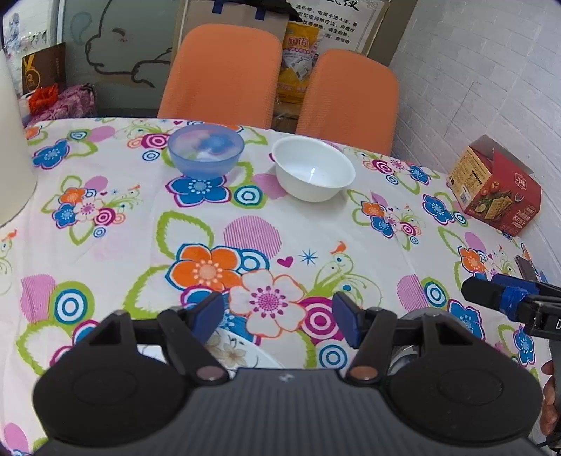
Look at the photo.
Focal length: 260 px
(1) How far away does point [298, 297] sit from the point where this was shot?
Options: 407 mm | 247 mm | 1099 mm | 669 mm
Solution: 247 mm
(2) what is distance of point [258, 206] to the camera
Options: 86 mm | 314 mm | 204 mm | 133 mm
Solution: 314 mm
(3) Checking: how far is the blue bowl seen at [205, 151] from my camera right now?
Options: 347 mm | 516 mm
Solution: 347 mm
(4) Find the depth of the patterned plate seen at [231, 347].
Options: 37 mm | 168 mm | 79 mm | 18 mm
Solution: 168 mm
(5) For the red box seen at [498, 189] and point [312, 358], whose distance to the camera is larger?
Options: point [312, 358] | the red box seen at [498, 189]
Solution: the red box seen at [498, 189]
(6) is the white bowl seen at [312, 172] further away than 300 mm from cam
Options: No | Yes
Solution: Yes
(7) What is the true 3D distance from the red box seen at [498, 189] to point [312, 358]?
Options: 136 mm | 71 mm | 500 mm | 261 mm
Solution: 500 mm
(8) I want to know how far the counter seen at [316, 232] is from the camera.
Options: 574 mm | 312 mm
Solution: 312 mm
